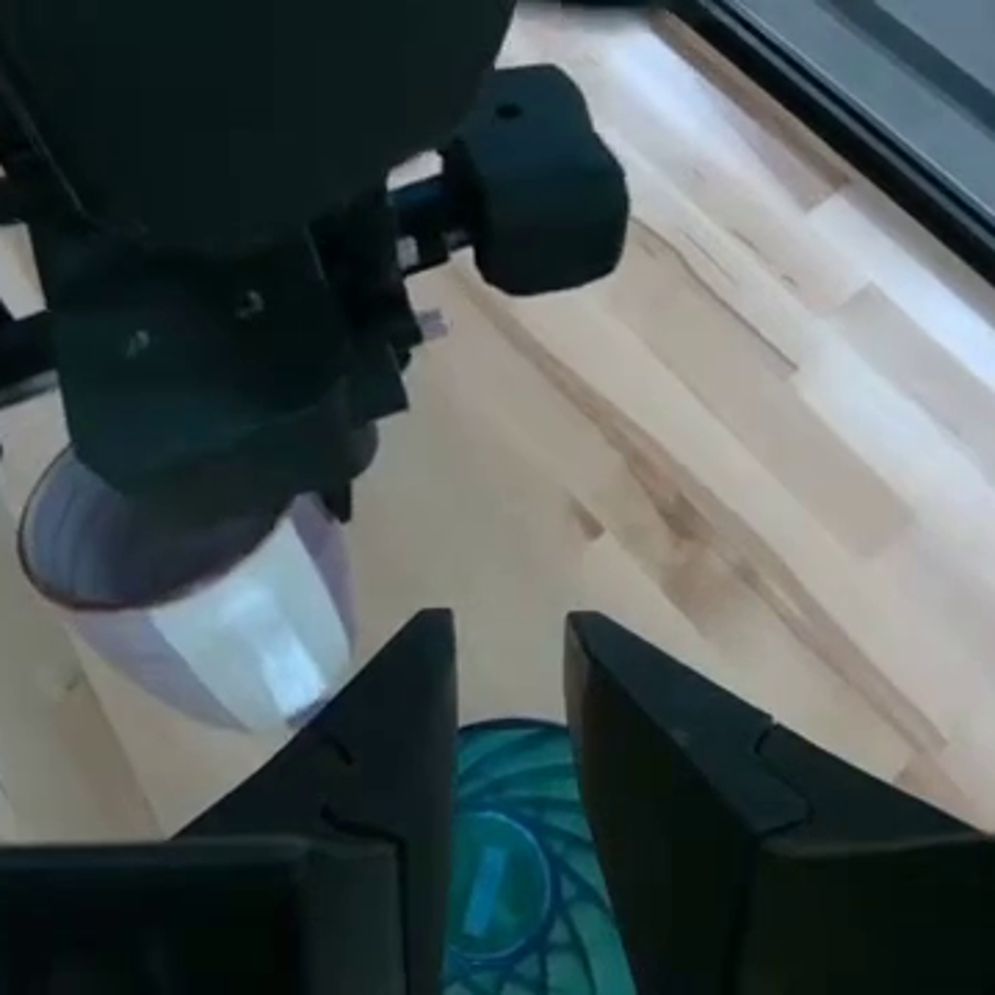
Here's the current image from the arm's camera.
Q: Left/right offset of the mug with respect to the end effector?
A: left: 0.075m
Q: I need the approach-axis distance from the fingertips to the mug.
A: approximately 0.120m
